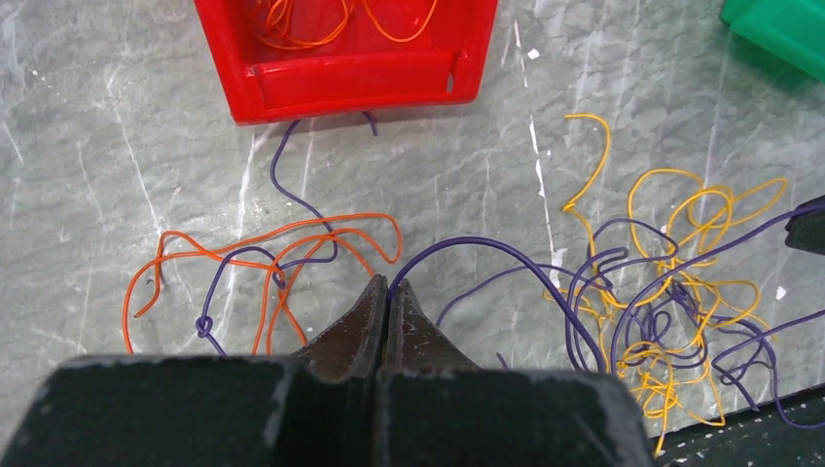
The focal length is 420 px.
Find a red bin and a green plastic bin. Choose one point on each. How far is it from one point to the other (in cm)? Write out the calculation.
Red bin: at (362, 73), depth ≈ 19.1 cm
Green plastic bin: at (780, 24), depth ≈ 25.0 cm
Gap across the image ≈ 24.9 cm
Depth gap = 25.0 − 19.1 = 5.9 cm
Straight-line distance = √(gap across the image² + depth gap²) = √(24.9² + 5.9²) = 25.6 cm
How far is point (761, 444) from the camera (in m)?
0.289
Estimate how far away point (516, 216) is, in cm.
25.3
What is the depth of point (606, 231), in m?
0.266
